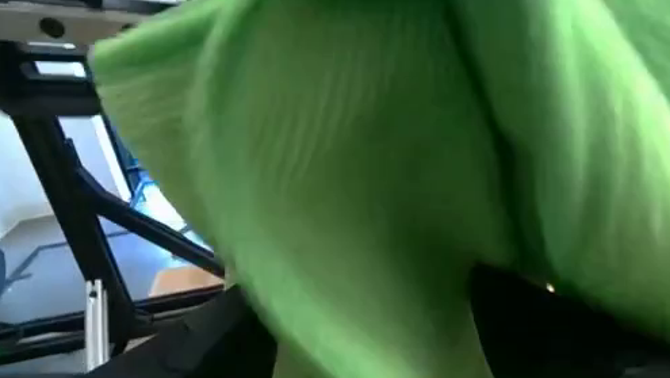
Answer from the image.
* **the spot at pixel 43,343 depth from viewpoint:** 629mm
* **the spot at pixel 4,224 distance to camera:** 3221mm
* **the spot at pixel 114,264 distance from viewpoint:** 602mm
* **the spot at pixel 663,298 depth:** 63mm
* **greater camera distance (the spot at pixel 355,130, the spot at pixel 88,199):** The spot at pixel 88,199
* **spatial distance the spot at pixel 106,22 to the spot at pixel 355,130:** 104mm
* **distance from camera to the spot at pixel 106,22:** 143mm
